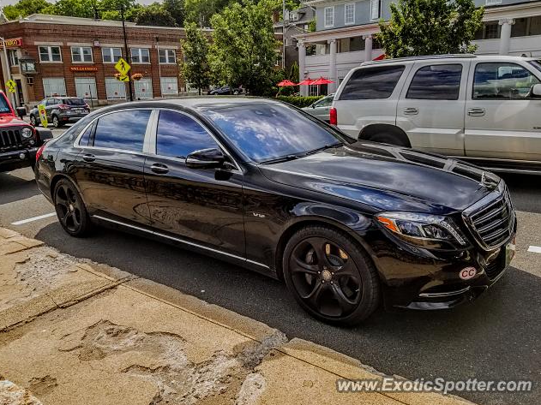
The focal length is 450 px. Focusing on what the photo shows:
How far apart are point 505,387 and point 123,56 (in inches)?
2081

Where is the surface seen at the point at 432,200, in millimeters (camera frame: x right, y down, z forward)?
(1078, -12, 2964)

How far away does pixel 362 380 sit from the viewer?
2.57 meters

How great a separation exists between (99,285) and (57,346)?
3.13 ft

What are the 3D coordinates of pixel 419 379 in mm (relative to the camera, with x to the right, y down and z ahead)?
(880, 1047, 2627)

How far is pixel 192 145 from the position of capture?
397 centimetres

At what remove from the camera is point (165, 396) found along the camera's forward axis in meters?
2.51

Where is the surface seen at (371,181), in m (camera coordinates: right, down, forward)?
(0.73, -0.15, 3.20)

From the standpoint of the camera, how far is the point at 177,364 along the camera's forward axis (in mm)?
2798

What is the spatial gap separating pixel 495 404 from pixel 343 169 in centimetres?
181

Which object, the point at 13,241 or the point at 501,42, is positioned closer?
the point at 13,241

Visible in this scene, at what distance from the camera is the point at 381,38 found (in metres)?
23.2

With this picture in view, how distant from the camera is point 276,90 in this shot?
111ft

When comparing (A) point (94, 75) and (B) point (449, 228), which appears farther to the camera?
(A) point (94, 75)

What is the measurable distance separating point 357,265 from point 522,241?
2648 millimetres

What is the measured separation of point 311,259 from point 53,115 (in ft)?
81.9

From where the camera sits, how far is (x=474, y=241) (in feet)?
9.46

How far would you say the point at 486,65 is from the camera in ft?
21.3

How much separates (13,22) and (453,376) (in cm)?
5329

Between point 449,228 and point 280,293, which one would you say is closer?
point 449,228

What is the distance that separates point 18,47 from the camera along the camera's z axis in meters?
44.4

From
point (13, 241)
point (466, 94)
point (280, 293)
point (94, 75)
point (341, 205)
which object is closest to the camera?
point (341, 205)

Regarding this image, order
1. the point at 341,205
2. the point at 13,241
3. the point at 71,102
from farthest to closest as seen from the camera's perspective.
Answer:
the point at 71,102, the point at 13,241, the point at 341,205
